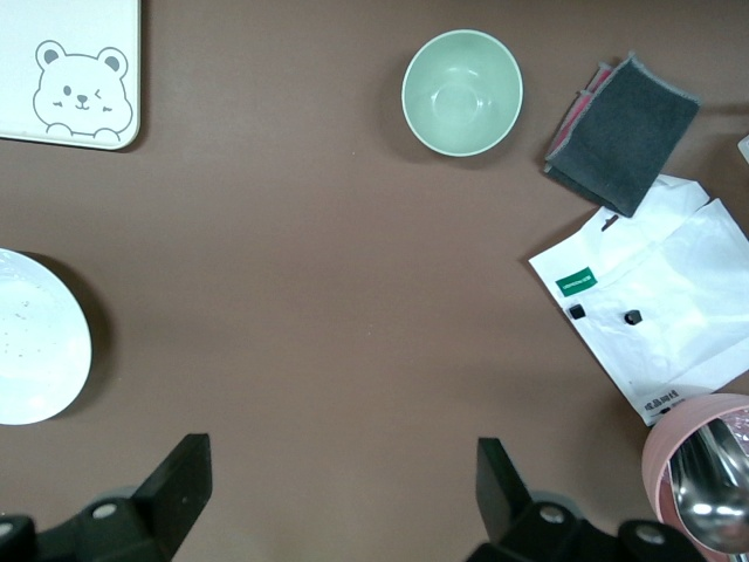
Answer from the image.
(1) The grey cloth at (625, 131) — how wide is it in reality?
A: 4.8 inches B: 7.0 inches
Solution: A
(2) What is the direct line distance between the white packet at (654, 305) and the grey cloth at (625, 131)?
A: 8.1 inches B: 5.8 inches
Solution: A
